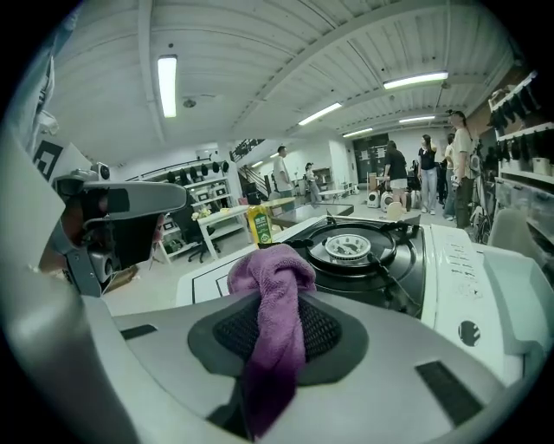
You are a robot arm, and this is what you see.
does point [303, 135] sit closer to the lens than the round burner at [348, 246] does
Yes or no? no
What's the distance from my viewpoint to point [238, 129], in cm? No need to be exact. Roughly 316 cm.
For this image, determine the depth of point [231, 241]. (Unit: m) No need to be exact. Estimated at 2.82 m.
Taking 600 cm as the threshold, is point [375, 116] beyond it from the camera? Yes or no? no
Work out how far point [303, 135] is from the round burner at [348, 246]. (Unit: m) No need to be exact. Roughly 5.75 m.
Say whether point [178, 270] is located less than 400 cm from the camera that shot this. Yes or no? yes
